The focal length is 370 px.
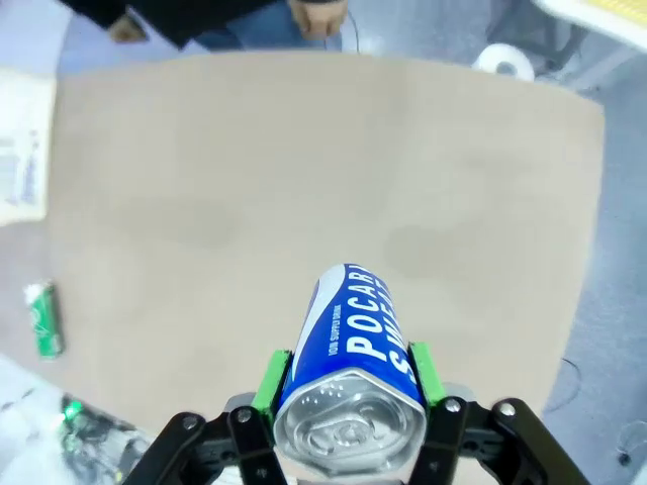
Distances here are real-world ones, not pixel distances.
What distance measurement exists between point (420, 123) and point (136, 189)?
359mm

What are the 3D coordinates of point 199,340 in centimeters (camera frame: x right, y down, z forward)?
(-16.8, 11.5, 45.1)

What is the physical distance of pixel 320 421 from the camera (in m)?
0.110

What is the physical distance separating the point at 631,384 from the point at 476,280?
1.654 m

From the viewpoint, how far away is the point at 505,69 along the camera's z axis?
108.7 centimetres

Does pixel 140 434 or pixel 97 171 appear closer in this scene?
pixel 97 171

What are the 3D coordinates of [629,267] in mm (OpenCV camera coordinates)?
(1265, 65, 1182)

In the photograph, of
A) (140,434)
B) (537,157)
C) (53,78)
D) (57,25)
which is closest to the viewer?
(537,157)

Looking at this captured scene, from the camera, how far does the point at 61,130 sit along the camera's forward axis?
448mm

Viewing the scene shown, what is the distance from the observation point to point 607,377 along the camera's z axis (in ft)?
4.139

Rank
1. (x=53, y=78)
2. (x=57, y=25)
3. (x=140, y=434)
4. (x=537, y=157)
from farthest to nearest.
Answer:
1. (x=57, y=25)
2. (x=140, y=434)
3. (x=53, y=78)
4. (x=537, y=157)

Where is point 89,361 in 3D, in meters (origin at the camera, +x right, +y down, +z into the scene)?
(-0.398, 0.182, 0.503)

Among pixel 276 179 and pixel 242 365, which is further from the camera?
pixel 242 365

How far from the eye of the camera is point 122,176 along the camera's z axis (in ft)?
1.432

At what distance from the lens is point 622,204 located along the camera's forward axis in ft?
3.788

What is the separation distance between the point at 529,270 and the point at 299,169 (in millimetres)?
276

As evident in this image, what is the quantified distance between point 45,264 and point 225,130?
1.321 ft

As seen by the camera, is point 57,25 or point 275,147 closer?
point 275,147

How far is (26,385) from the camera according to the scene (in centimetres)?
63.0

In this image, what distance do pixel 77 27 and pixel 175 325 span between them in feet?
5.812

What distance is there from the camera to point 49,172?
0.464m

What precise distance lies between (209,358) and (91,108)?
1.308ft

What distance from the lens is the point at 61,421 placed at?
0.620 metres
